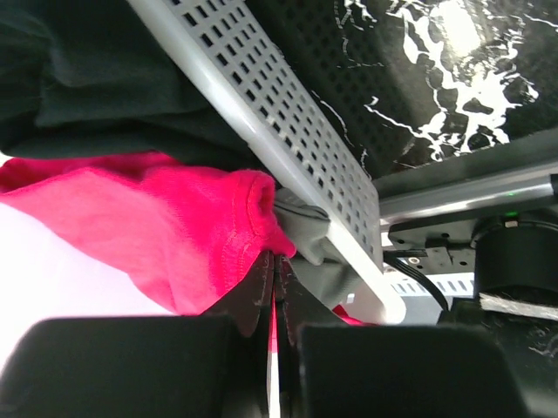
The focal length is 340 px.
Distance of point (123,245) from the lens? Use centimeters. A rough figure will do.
24cm

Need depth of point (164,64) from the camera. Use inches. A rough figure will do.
5in

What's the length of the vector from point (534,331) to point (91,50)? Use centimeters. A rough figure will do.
22cm

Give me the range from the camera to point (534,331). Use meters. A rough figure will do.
0.17m

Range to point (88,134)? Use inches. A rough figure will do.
6in

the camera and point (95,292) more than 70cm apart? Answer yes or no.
No

